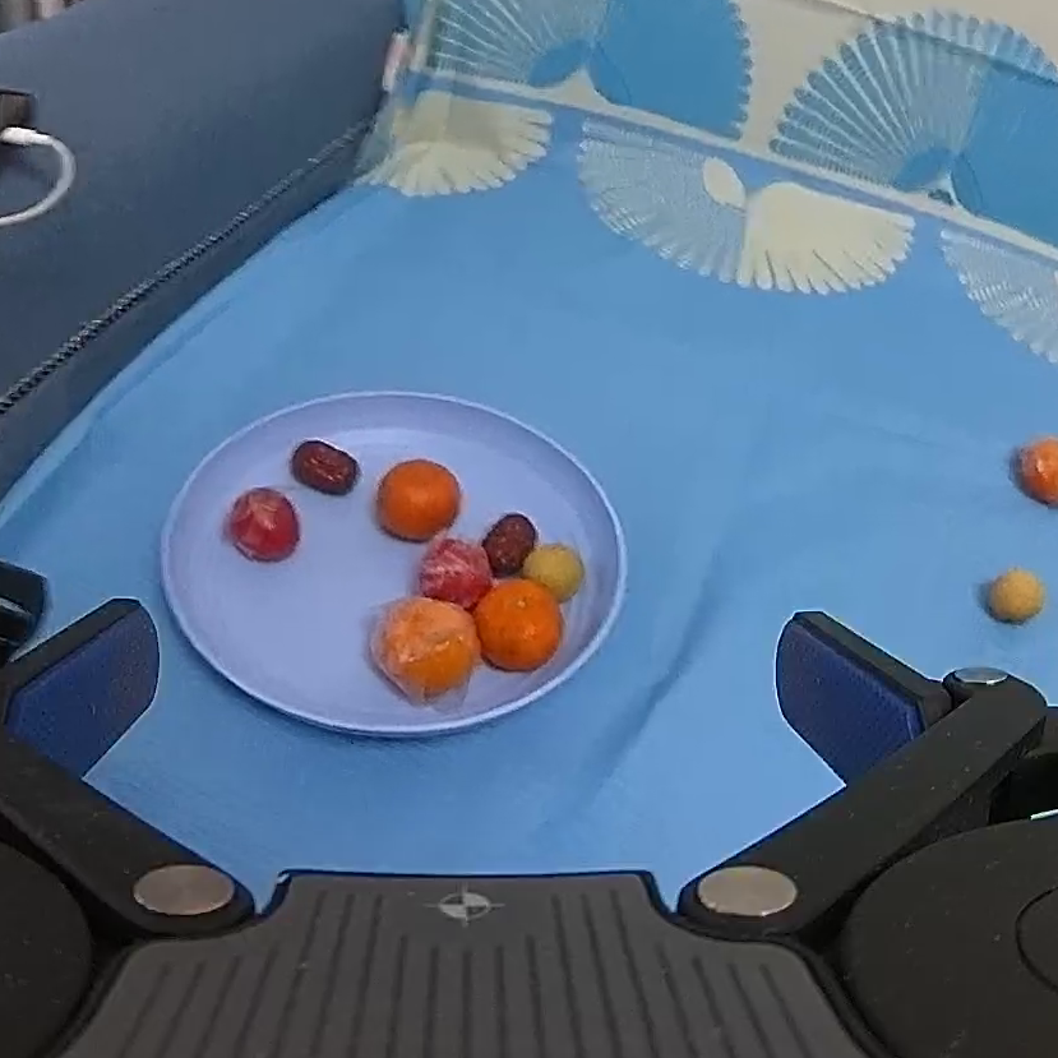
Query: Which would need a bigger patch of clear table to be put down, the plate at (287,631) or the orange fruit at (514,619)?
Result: The plate
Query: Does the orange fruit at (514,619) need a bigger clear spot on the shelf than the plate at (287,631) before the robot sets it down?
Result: No
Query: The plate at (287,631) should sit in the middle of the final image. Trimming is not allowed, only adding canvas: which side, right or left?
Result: Left
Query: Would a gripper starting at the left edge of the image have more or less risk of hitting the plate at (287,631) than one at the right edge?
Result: More
